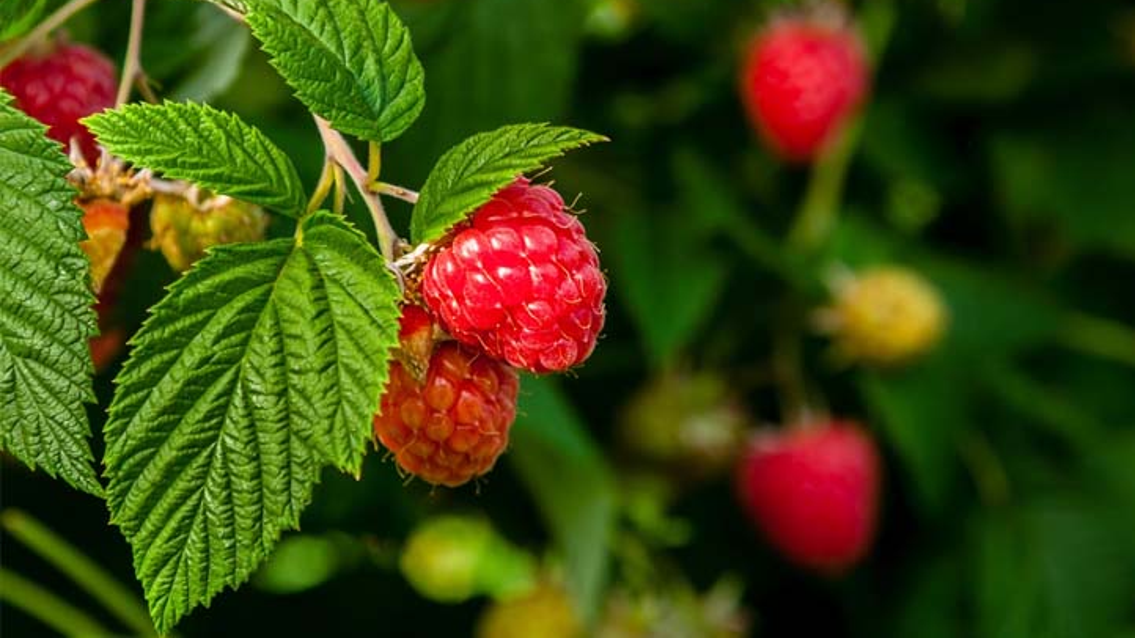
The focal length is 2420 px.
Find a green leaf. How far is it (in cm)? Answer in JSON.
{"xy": [312, 27], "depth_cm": 26.6}
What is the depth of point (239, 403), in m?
0.253
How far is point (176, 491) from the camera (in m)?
0.251
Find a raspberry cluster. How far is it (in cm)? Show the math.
Position in the image: (489, 332)
Opposite edges: (411, 470), (561, 200)
Apparent span = √((561 - 411)² + (470 - 200)²) = 309 px
Physical span ≈ 3.4 cm
Depth = focal length × physical span / apparent span = 2420 × 3.4 / 309 = 26.6 cm
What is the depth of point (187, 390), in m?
0.252
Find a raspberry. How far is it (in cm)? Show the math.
Position in the image: (521, 282)
Opposite edges: (477, 211), (573, 366)
Apparent span = √((573 - 477)² + (366 - 211)²) = 182 px
Physical span ≈ 2.0 cm
Depth = focal length × physical span / apparent span = 2420 × 2.0 / 182 = 26.6 cm
